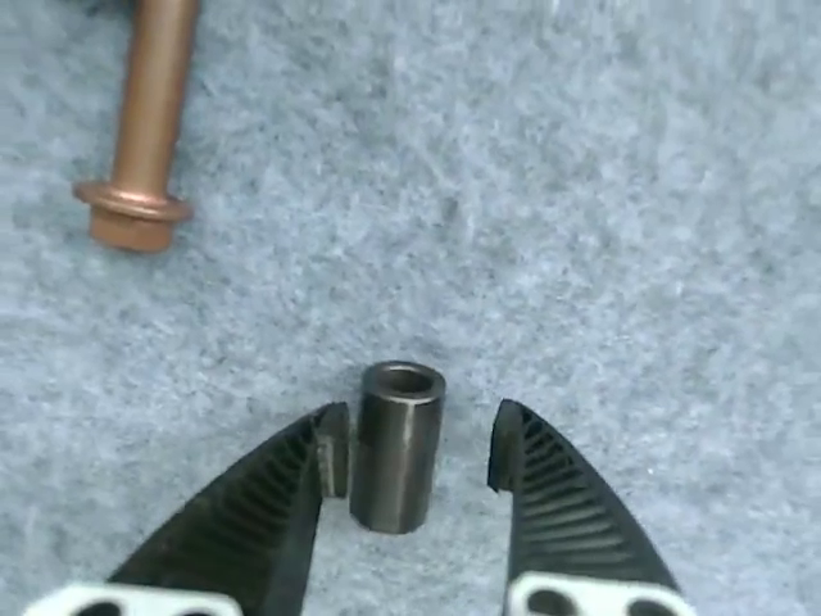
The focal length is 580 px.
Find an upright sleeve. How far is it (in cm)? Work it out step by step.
Location: (395, 449)
Opposite edges: (386, 533), (406, 362)
Apparent span = √((406 - 386)² + (533 - 362)²) = 172 px
Real span ≈ 3.4 cm
Distance = focal length · real span / apparent span = 580 · 3.4 / 172 = 11.5 cm
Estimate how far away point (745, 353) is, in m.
0.129
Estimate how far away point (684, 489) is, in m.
0.141
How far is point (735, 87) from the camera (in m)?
0.110
